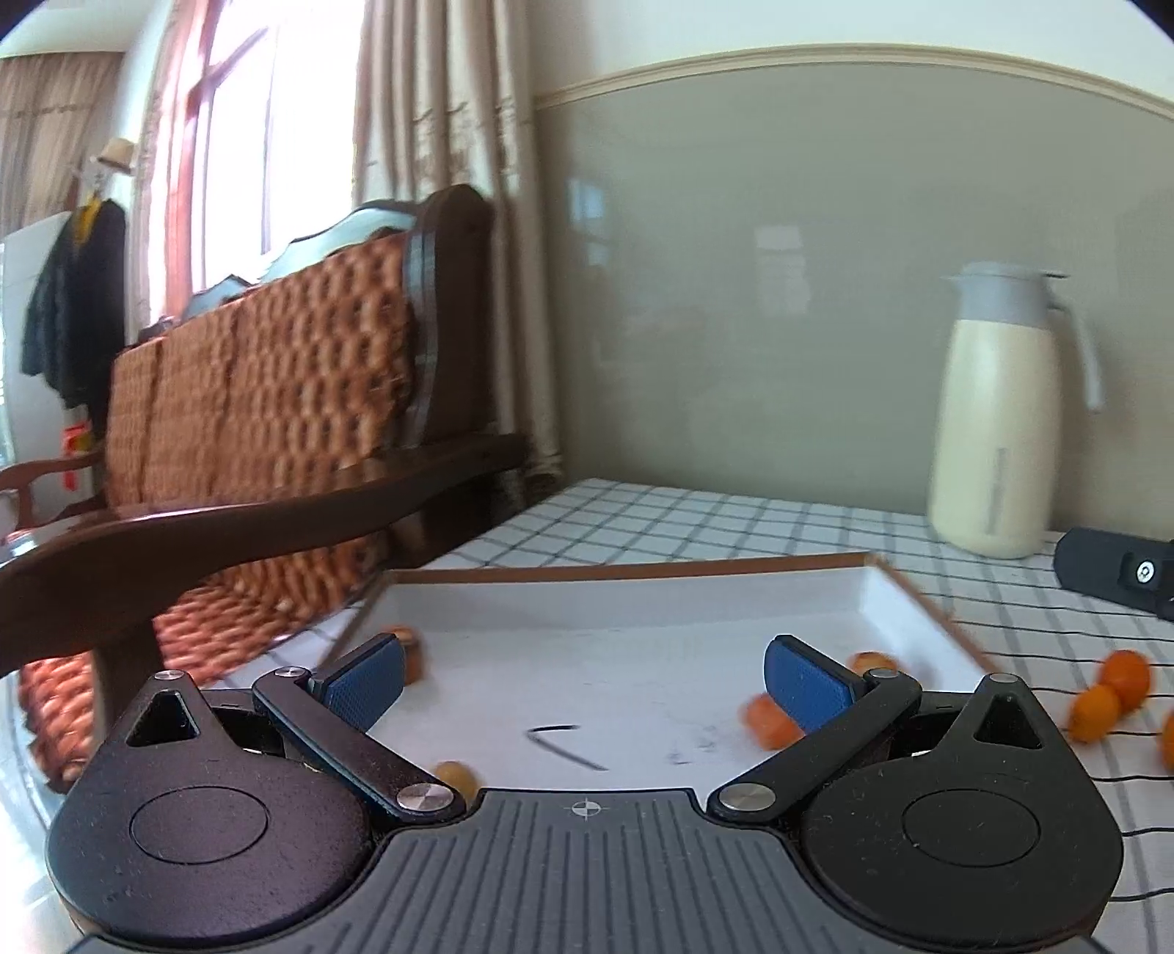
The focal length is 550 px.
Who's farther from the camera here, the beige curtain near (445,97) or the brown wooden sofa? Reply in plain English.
I'd go with the brown wooden sofa.
